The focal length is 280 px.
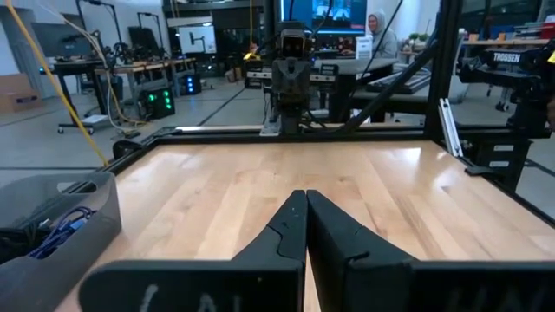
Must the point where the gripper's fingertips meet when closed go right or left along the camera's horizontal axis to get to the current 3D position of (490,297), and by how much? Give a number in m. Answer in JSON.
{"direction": "right", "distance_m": 0.017}

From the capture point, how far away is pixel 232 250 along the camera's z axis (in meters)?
0.36

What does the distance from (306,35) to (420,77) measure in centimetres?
55.3

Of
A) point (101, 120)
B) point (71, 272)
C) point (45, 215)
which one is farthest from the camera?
point (101, 120)

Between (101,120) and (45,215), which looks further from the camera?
(101,120)

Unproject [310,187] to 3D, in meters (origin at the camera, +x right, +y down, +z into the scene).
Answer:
(0.054, 0.052, 0.505)

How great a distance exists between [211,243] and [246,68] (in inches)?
13.37

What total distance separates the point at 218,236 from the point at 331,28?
1185 millimetres

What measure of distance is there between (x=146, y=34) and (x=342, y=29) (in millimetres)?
4596

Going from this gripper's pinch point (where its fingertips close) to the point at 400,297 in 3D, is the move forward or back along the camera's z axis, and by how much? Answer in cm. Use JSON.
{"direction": "back", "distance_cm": 7.1}

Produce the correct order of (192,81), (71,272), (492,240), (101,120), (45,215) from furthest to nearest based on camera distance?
(192,81)
(101,120)
(45,215)
(492,240)
(71,272)

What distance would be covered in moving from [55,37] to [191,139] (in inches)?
156.89

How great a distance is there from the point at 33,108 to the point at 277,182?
6.22 meters

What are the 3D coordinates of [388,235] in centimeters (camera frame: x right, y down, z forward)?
(14.5, 10.2, 37.1)

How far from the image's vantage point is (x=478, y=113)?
401.1cm

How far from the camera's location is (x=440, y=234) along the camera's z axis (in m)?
0.37

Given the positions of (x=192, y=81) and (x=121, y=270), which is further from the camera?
(x=192, y=81)

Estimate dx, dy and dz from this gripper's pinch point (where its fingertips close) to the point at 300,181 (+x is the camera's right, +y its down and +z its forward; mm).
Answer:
(28, 24, 419)

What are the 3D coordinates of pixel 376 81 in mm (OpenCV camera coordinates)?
(352, -279, 1018)

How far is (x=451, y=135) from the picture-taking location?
0.63 metres

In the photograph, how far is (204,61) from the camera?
5.60 m

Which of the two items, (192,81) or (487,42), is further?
(192,81)

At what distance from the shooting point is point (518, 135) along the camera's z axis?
69.8cm

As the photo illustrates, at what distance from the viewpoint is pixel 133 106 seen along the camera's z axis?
445.8 centimetres

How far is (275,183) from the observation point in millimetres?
525

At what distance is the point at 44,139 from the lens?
3.58 meters

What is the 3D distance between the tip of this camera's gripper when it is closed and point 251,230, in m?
0.30
